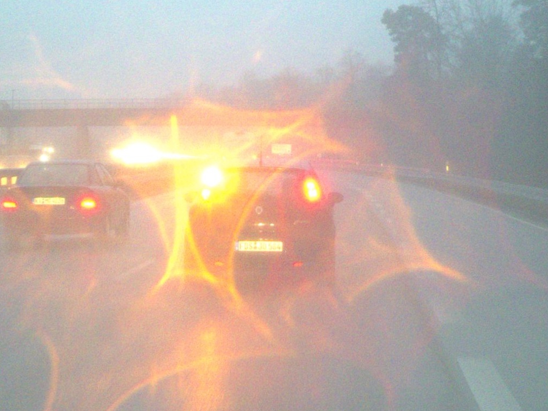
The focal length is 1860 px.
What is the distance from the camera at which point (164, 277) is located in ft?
62.8

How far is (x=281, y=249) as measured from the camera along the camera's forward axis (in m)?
19.1

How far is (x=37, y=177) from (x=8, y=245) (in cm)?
111

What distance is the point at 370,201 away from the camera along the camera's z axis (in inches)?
752

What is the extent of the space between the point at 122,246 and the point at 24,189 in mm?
1706

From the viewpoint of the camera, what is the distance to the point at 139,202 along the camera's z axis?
2830cm

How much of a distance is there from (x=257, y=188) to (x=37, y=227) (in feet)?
31.7

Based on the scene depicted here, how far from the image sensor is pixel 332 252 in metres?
19.1

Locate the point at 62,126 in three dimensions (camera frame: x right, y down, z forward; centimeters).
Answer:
(-318, -118, 2823)

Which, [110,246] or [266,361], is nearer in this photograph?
[266,361]

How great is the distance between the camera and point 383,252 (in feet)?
62.5

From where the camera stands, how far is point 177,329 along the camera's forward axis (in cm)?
1919

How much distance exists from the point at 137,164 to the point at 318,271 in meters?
9.63

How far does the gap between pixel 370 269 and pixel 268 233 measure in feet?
3.67

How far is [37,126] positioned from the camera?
28.2 m

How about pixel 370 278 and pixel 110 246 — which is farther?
pixel 110 246

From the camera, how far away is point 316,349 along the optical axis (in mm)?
19083

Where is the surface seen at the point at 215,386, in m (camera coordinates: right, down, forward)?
(-0.59, 1.84, 19.07)

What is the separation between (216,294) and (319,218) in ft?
4.27

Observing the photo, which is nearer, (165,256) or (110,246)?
(165,256)

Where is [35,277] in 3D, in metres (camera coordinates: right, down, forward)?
(-3.60, 1.08, 28.32)
